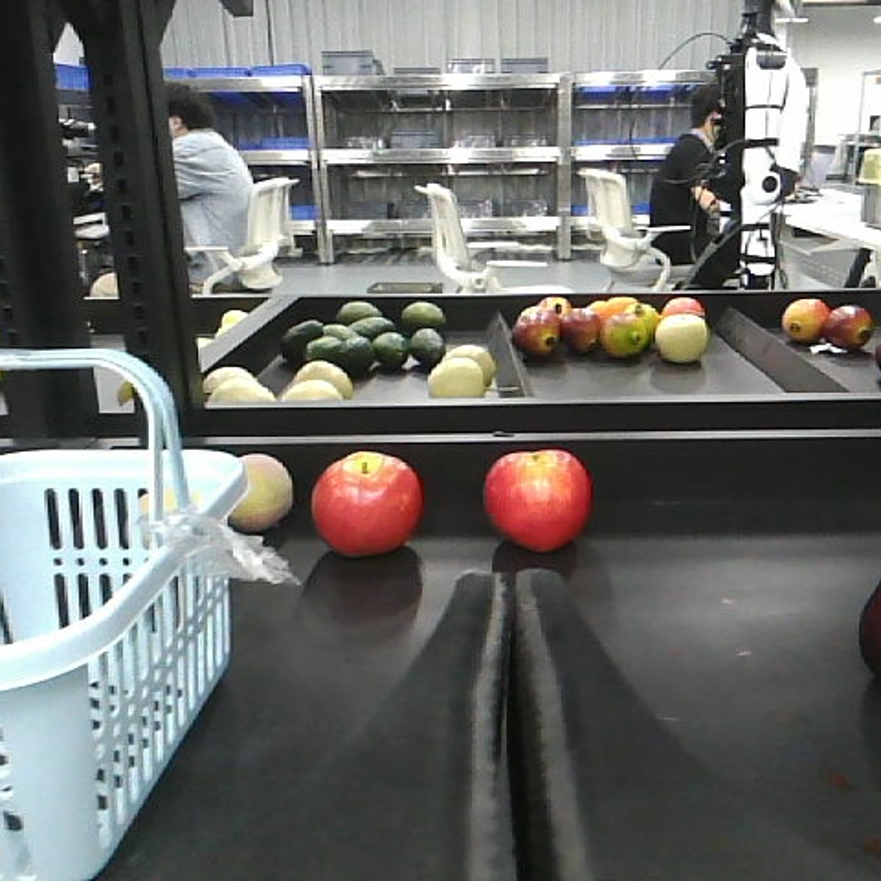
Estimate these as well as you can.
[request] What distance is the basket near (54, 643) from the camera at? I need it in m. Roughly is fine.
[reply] I'd say 0.39 m.
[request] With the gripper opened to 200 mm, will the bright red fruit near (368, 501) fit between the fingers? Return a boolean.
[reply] True
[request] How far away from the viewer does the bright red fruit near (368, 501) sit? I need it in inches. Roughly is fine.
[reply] I'd say 31 in.
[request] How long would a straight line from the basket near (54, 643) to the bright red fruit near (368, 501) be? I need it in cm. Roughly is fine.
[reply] Straight line: 39 cm.
